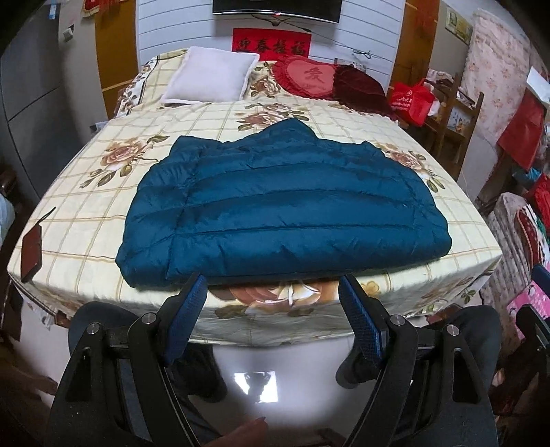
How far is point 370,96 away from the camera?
1105 mm

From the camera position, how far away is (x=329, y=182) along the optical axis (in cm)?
28.5

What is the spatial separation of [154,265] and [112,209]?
0.805 ft

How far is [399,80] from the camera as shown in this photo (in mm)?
1093

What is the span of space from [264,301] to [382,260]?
0.570 ft

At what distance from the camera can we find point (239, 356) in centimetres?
59.2

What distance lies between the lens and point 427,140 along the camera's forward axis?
1.056 m

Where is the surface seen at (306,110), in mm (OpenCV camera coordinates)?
(145, -483, 792)

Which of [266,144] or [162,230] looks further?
[266,144]

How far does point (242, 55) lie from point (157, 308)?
45.56 inches

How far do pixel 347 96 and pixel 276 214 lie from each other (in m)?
1.214

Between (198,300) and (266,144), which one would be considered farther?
(266,144)

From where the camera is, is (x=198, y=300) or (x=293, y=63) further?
(x=293, y=63)

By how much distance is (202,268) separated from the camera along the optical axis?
0.762 feet

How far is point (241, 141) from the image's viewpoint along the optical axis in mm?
381

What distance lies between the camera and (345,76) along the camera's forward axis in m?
1.064

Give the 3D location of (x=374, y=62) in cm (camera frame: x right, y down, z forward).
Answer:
(71.6, -113.8, 102.3)

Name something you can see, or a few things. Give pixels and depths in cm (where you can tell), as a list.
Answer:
- dark maroon velvet cushion (361,86): 109.8 cm
- bed (86,220)
- teal-blue quilted puffer jacket (285,203): 25.9 cm
- red heart-shaped cushion (309,77): 103.5 cm
- white square pillow (209,75): 78.5 cm
